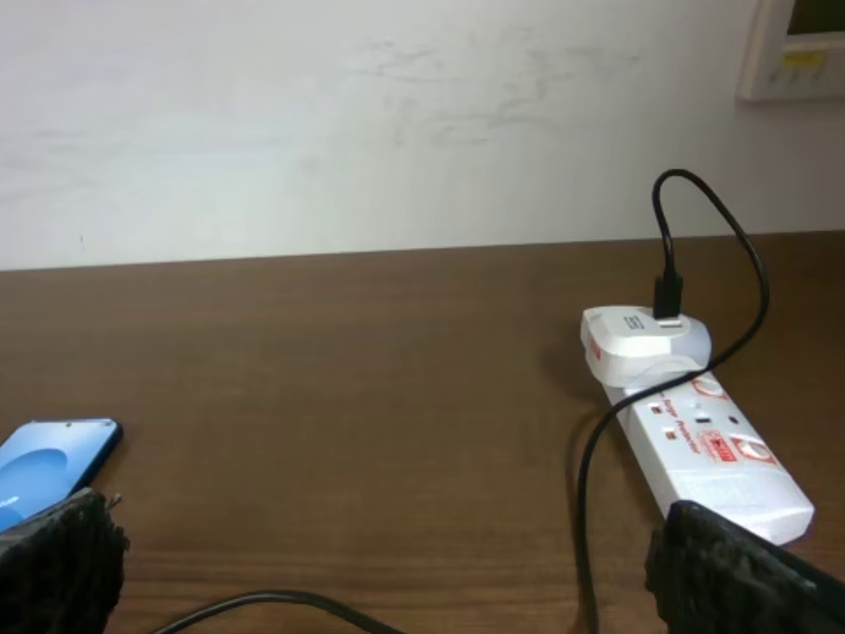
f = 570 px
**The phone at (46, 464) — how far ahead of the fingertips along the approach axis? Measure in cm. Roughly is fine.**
21 cm along the approach axis.

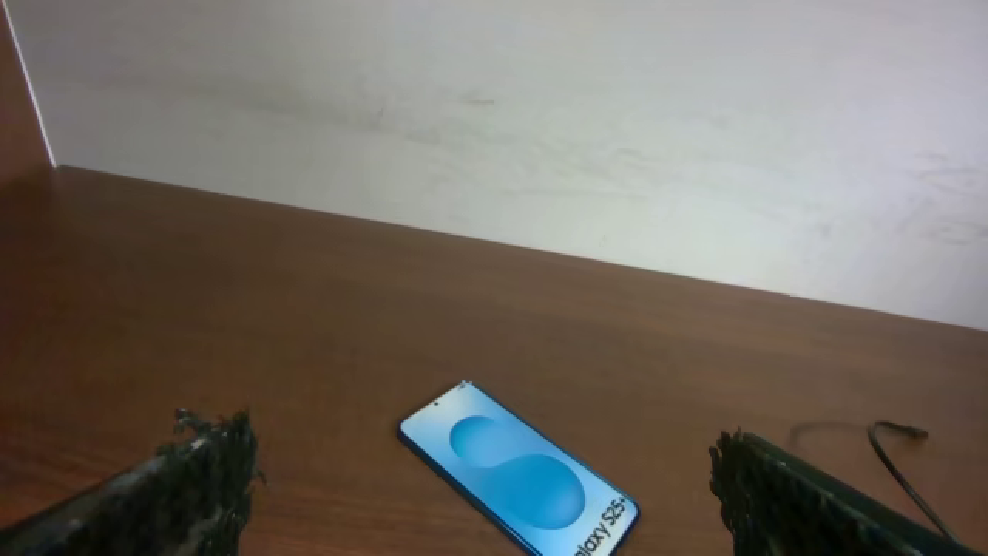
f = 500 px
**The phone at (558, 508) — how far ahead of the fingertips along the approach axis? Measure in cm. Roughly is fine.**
15 cm along the approach axis.

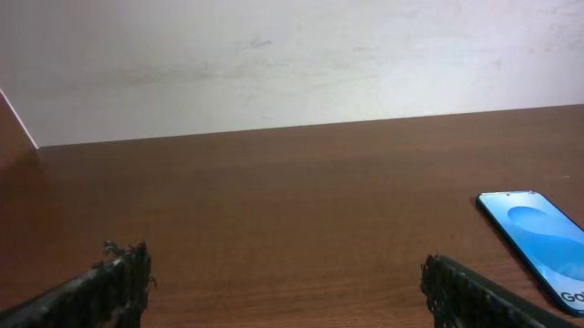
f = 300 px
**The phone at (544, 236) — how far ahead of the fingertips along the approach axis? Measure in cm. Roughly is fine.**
17 cm along the approach axis.

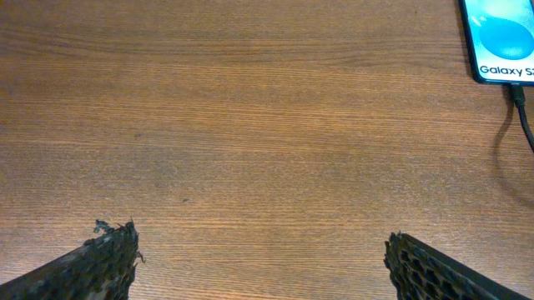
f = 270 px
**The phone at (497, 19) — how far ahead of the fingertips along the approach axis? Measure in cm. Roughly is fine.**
27 cm along the approach axis.

